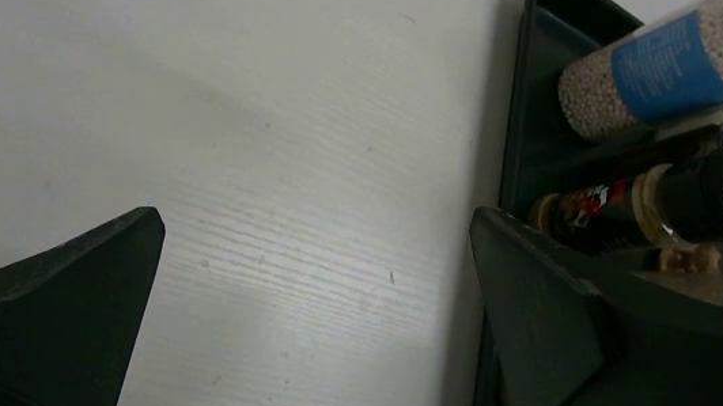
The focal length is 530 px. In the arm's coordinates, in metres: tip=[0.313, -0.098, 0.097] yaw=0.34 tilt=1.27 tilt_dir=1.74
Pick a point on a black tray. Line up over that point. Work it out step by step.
Black tray: pixel (568, 21)
Where the gripper would land: (223, 263)
Offset right in the image ≈ 0.232 m
Offset up in the image ≈ 0.183 m
Image right, in the arm's axes = (cos(yaw), sin(yaw)) = (cos(0.34), sin(0.34)) = (0.943, 0.333)
Image up, in the arm's axes = (-sin(yaw), cos(yaw)) = (-0.333, 0.943)
Move = offset right * image right + offset up * image up = 0.232 * (0.943, 0.333) + 0.183 * (-0.333, 0.943) = (0.158, 0.250) m
Target = tip + move = (0.313, -0.098) + (0.158, 0.250) = (0.471, 0.152) m
Distance to move = sqrt(0.158^2 + 0.250^2) = 0.296 m
Lined up before the move (within 0.02 m)? 0.296 >= 0.02, so no
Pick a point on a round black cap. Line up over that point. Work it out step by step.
Round black cap: pixel (714, 197)
Where the gripper would land: (223, 263)
Offset right in the image ≈ 0.172 m
Offset up in the image ≈ 0.023 m
Image right, in the arm's axes = (cos(yaw), sin(yaw)) = (cos(0.34), sin(0.34)) = (0.943, 0.333)
Image up, in the arm's axes = (-sin(yaw), cos(yaw)) = (-0.333, 0.943)
Move = offset right * image right + offset up * image up = 0.172 * (0.943, 0.333) + 0.023 * (-0.333, 0.943) = (0.155, 0.079) m
Target = tip + move = (0.313, -0.098) + (0.155, 0.079) = (0.468, -0.019) m
Distance to move = sqrt(0.155^2 + 0.079^2) = 0.174 m
Lined up before the move (within 0.02 m)? 0.174 >= 0.02, so no
